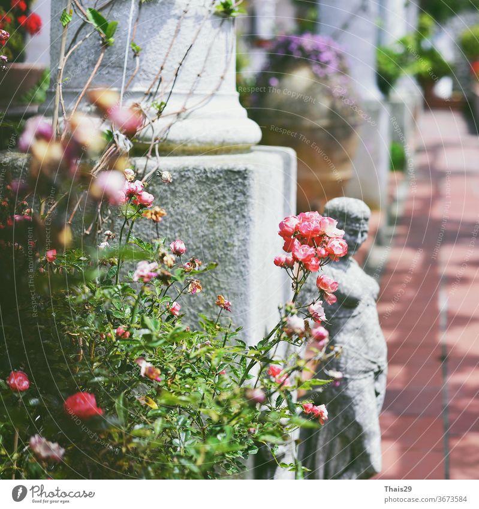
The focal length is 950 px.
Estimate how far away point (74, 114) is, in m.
2.219
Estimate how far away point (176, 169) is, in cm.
221.5
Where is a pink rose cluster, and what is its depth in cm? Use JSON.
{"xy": [310, 241], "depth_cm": 192.2}
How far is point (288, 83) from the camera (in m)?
4.597
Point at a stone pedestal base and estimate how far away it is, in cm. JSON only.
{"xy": [229, 229], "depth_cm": 222.6}
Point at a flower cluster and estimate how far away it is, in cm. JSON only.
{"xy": [309, 53], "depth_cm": 461.0}
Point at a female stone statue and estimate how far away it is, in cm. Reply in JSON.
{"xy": [354, 363], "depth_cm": 235.9}
